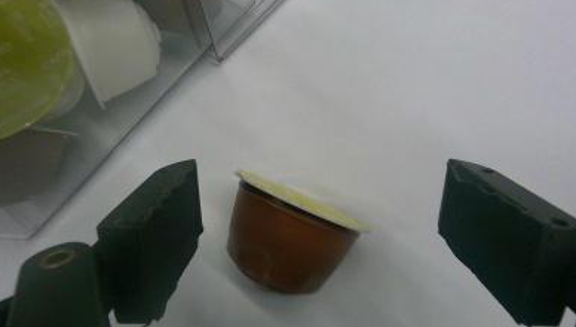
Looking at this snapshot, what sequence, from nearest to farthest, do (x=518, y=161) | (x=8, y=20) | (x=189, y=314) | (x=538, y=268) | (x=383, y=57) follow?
1. (x=538, y=268)
2. (x=8, y=20)
3. (x=189, y=314)
4. (x=518, y=161)
5. (x=383, y=57)

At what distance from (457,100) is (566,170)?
5.9 cm

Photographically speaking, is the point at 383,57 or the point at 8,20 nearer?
the point at 8,20

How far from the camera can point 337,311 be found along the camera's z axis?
0.429 ft

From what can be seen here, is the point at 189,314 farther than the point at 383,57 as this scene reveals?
No

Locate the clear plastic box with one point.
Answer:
(226, 18)

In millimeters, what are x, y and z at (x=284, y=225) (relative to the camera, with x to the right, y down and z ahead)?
(-1, 19, 102)

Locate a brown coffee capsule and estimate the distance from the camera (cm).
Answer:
(290, 241), 10.3 cm

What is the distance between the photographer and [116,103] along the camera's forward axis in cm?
16.6

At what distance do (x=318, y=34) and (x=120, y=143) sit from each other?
11.9 centimetres

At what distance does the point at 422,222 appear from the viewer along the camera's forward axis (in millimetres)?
143

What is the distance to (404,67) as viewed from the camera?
17.2 centimetres

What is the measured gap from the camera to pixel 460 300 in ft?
0.432

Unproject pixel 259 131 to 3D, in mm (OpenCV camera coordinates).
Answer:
(-14, -16, 159)

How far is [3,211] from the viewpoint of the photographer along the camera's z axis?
0.146 metres

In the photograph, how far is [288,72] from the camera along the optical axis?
6.76 inches

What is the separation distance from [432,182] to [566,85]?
96 mm

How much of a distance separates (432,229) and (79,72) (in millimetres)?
156

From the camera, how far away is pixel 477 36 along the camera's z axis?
17.9cm
